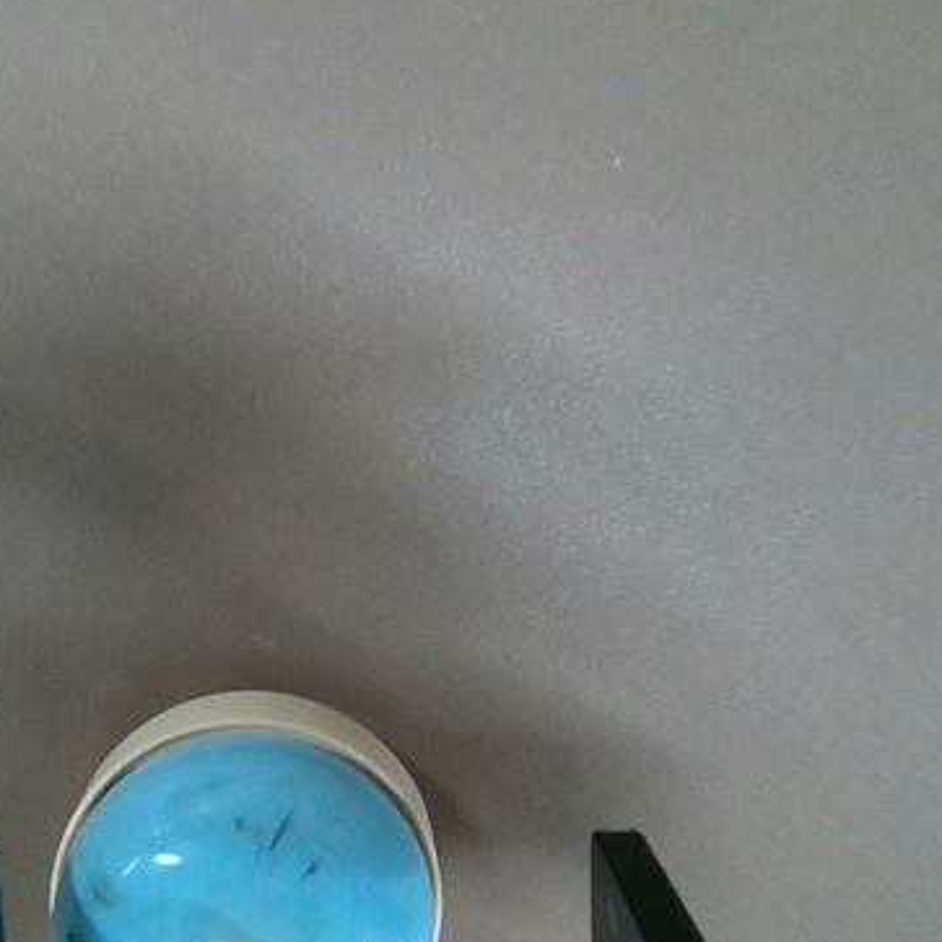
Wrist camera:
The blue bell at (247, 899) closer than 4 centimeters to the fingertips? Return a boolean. True
